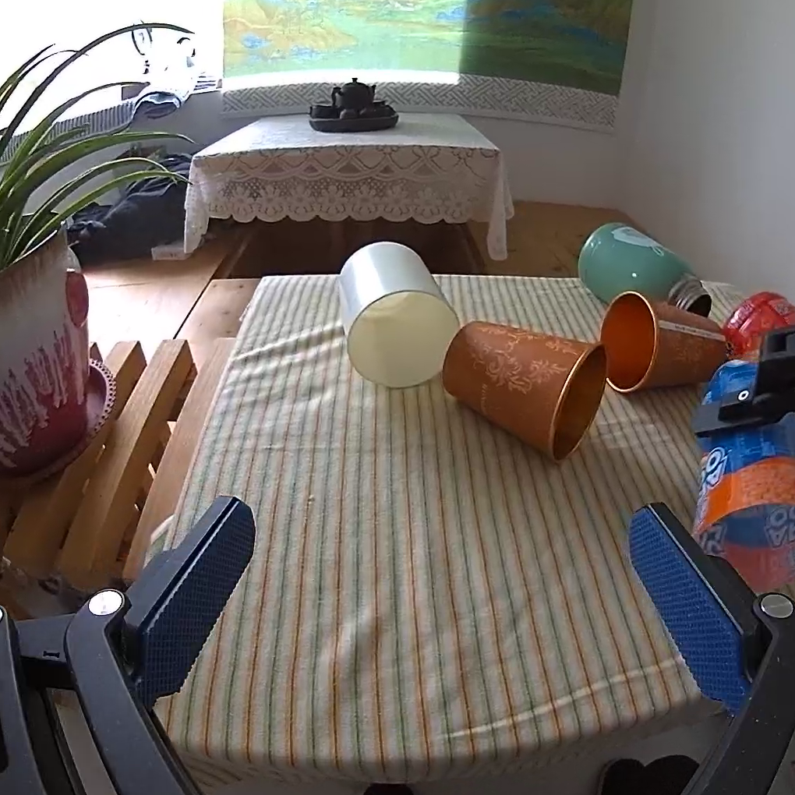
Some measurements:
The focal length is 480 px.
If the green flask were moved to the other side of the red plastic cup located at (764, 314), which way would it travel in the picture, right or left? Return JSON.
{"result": "right"}
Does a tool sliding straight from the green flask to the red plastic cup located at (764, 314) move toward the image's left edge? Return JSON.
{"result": "no"}
